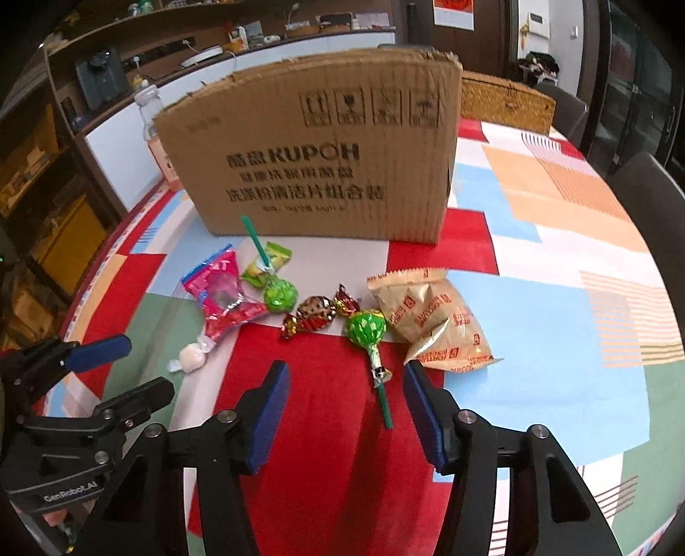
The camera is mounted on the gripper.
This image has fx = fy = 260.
Is distance camera to the surface at (528, 189) smaller than 50 centimeters?
A) No
B) Yes

B)

Give me the range from the camera to the surface at (367, 446).
A) 13.8 centimeters
B) 9.0 centimeters

A)

the depth at the surface at (489, 277)?
A) 19.3 centimeters
B) 33.3 centimeters
C) 6.5 centimeters
D) 11.2 centimeters

A)

